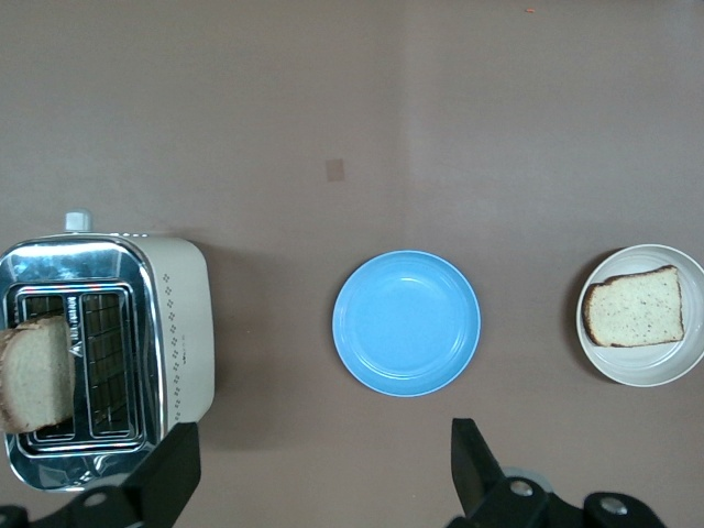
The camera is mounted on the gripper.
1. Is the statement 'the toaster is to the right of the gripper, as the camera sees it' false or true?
false
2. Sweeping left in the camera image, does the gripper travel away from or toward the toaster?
toward
